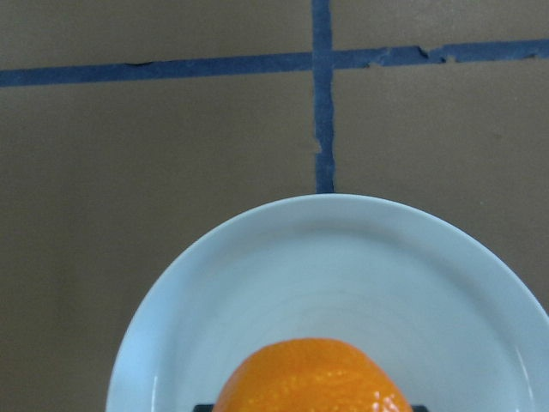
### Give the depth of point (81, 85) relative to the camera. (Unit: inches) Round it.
~8 in.

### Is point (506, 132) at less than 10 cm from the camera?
No.

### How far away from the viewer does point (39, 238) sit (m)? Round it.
~0.20 m.

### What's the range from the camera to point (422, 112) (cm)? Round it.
~19 cm.

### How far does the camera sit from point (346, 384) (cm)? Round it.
~14 cm.

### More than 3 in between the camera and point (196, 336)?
Yes.

